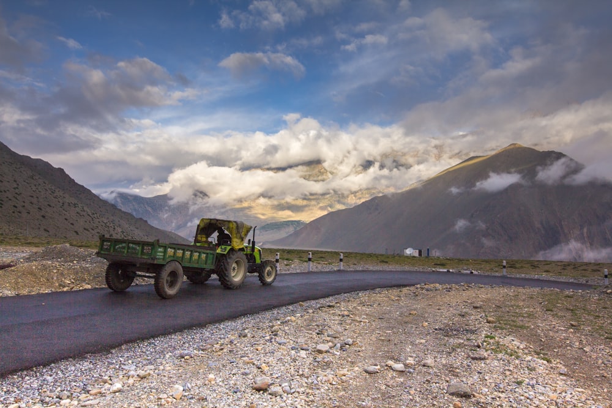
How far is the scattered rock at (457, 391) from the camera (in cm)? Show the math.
Endpoints: (446, 388), (472, 392)
True size ≈ 35.9 cm
Size in the image = √((472 - 446)² + (392 - 388)²) = 26 px
Focal length ≈ 390 px
Depth = focal length × true size / size in the image = 390 × 35.9 / 26 = 538.5 cm
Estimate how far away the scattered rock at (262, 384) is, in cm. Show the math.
Endpoints: (253, 384), (270, 384)
True size ≈ 23.2 cm
Size in the image = 270 - 253 = 17 px
Depth = focal length × true size / size in the image = 390 × 23.2 / 17 = 532.2 cm
